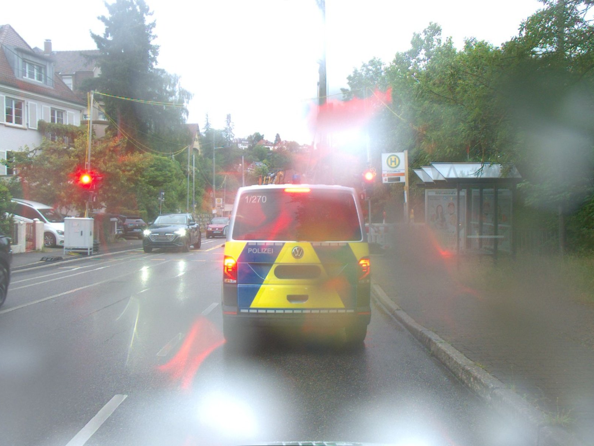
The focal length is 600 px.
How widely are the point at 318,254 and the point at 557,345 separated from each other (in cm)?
284

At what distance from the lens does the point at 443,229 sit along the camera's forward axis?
63.0 feet

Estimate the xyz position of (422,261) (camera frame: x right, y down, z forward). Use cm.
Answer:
(399, 116, 1917)

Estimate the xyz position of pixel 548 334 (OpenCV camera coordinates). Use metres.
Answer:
(3.12, 1.32, 7.50)

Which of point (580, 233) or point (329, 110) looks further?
point (329, 110)

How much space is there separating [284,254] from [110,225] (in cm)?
2559

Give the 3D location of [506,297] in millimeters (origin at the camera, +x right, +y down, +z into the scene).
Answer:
(3834, 1306, 11099)

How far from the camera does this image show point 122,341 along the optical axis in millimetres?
7506

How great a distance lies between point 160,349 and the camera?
710 centimetres

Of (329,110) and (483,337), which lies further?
(329,110)

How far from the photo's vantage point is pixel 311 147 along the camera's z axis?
5757 centimetres

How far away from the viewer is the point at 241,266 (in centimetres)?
693

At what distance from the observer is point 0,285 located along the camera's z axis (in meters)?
9.73

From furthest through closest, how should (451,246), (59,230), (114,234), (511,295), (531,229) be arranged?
(114,234) → (59,230) → (531,229) → (451,246) → (511,295)

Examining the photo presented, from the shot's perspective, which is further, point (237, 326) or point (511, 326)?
point (511, 326)

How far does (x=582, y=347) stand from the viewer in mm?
6661

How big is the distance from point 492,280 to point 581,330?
4453 mm

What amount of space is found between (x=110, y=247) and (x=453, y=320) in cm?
2272

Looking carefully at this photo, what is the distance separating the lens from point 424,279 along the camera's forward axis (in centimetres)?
1413

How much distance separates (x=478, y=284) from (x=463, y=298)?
1.83 m

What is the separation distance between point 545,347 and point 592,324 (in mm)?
2179

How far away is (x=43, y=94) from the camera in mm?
36807

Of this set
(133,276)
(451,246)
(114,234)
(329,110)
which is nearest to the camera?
(133,276)
